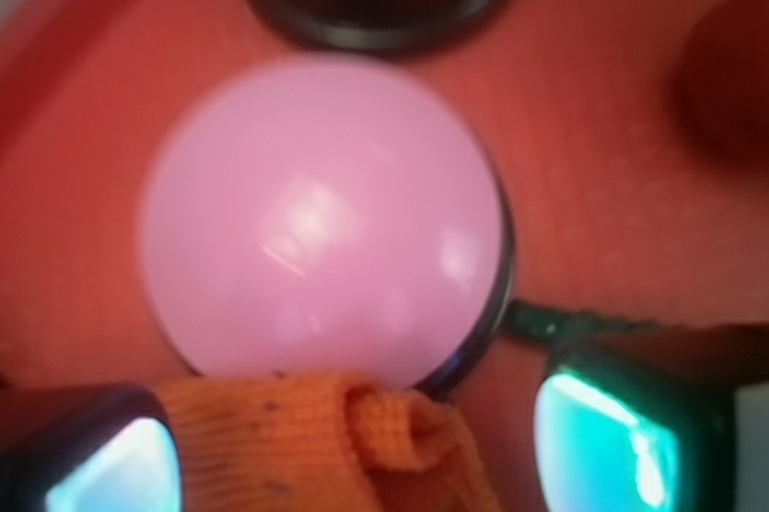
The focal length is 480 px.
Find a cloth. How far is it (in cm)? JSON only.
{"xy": [324, 479], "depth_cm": 6.7}
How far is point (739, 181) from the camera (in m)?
0.124
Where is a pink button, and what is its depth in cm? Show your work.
Pixel: (321, 223)
Edge pixels: (142, 206), (506, 230)
Span in the image = √((506 − 142)² + (230 − 206)²) = 365 px
Physical span ≈ 6.9 cm
Depth = focal length × physical span / span in the image = 480 × 6.9 / 365 = 9.1 cm
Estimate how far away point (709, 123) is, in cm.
11.2
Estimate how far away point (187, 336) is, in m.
0.087
